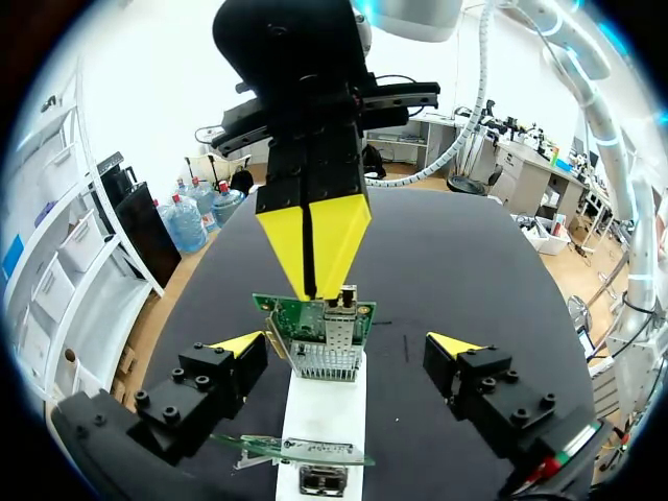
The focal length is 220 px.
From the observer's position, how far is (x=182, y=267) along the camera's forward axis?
1371 mm

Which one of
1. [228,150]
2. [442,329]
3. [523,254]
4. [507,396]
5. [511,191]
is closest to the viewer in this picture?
[507,396]

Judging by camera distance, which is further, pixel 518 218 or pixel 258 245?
pixel 518 218

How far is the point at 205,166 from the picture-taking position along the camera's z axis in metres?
1.534

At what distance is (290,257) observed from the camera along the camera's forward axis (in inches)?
3.59

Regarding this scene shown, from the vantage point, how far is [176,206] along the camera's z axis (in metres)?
1.281

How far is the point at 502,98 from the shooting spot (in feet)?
5.421

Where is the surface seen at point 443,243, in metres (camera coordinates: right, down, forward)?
(0.178, -0.021, 0.369)

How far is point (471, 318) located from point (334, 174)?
272 millimetres

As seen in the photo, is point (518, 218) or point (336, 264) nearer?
point (336, 264)

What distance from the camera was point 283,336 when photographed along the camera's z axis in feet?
0.440

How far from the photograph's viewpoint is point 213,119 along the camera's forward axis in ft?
6.584

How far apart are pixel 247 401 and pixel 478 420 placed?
22.5 cm

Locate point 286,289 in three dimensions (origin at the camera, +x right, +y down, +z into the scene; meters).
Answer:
(-0.082, 0.049, 0.300)

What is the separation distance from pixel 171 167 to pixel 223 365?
239.3 centimetres

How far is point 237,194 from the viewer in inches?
54.17

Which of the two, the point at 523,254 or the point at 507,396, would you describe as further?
the point at 523,254

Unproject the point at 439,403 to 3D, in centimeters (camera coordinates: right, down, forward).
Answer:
(10.2, 15.9, 18.0)

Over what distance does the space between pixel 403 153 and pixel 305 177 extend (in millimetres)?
2881

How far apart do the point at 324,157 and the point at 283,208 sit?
0.097ft

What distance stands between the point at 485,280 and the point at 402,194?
11.39 inches

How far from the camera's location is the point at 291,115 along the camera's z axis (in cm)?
9.7

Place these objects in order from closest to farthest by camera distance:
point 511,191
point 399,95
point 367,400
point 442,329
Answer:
point 399,95 → point 367,400 → point 442,329 → point 511,191
